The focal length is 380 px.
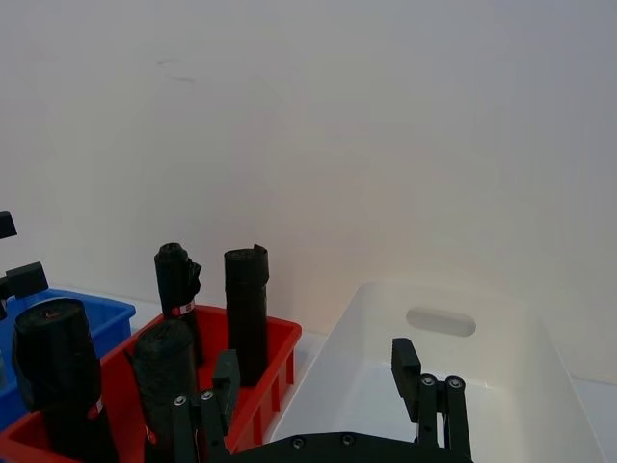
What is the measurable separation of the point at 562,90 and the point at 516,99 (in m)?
0.043

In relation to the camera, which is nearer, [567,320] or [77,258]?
[567,320]

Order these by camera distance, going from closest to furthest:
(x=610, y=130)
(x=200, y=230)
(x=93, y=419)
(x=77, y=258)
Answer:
(x=93, y=419)
(x=610, y=130)
(x=200, y=230)
(x=77, y=258)

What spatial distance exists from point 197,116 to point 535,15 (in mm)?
410

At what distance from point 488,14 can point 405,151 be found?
0.526ft

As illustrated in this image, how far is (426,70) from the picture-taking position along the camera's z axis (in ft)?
1.384

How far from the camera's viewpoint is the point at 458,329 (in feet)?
1.491

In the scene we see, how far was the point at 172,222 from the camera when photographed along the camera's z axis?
0.583 m

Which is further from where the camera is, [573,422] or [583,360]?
[583,360]

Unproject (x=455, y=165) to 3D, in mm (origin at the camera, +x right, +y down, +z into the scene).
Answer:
(174, -78, 442)

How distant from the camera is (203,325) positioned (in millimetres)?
485

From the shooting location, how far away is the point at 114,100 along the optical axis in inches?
21.66

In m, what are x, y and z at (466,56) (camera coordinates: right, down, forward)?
(0.172, -0.189, 0.406)

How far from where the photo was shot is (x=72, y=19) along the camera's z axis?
0.529 metres

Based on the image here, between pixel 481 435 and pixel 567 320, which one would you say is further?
pixel 567 320

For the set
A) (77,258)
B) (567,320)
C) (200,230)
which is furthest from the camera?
(77,258)

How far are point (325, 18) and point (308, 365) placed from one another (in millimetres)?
427

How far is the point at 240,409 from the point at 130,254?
342 mm

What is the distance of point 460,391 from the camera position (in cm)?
14.0

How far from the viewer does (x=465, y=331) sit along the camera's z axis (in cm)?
45.2

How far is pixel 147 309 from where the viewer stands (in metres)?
0.627

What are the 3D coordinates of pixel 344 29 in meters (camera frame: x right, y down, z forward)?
(0.044, -0.233, 0.433)

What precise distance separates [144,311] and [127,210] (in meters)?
0.166
